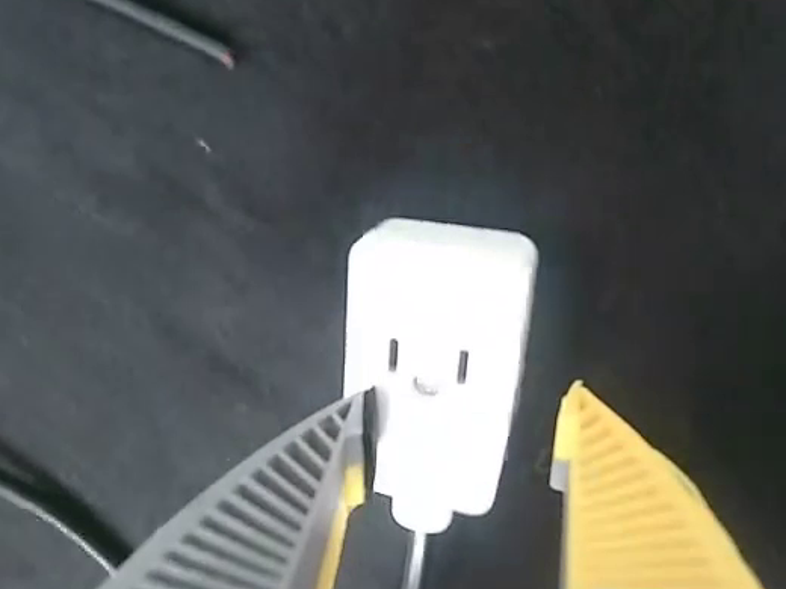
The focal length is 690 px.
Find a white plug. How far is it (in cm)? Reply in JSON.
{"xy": [439, 293], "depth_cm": 11.4}
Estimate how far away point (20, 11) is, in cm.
12.1
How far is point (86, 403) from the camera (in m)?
0.145
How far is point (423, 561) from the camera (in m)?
0.155
